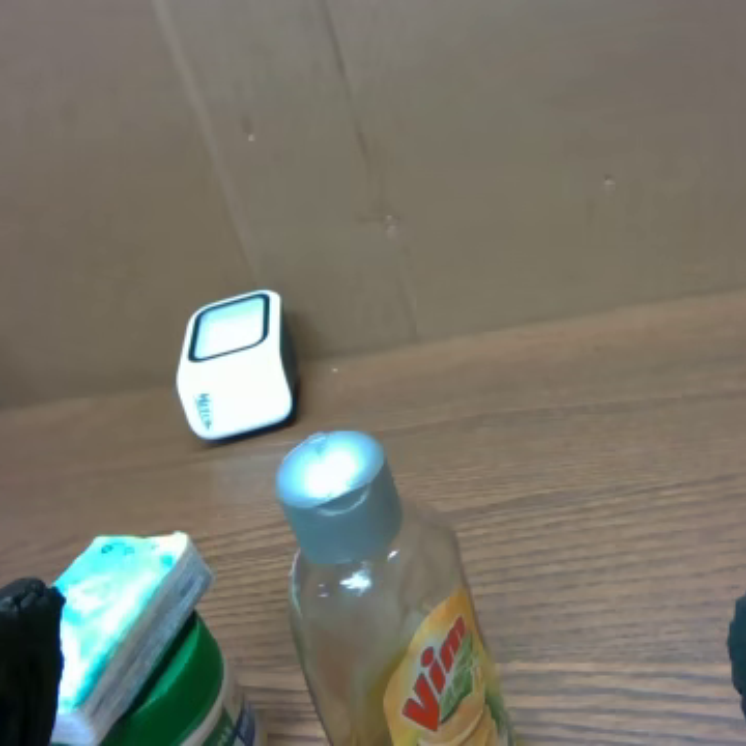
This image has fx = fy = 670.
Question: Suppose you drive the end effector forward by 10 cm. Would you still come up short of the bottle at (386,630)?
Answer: No

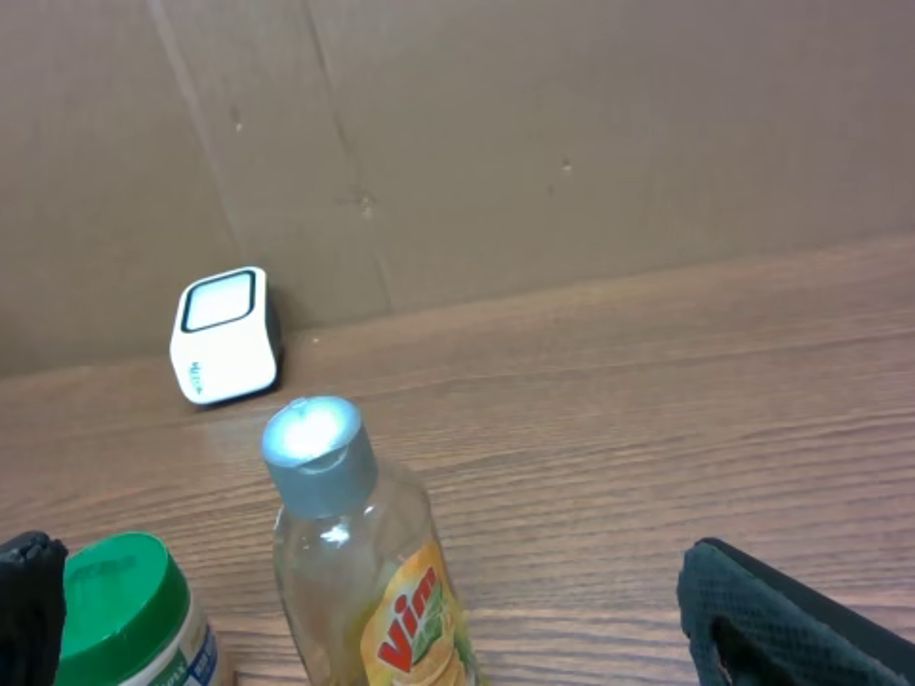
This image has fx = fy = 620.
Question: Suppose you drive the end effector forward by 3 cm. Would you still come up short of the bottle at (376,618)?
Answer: Yes

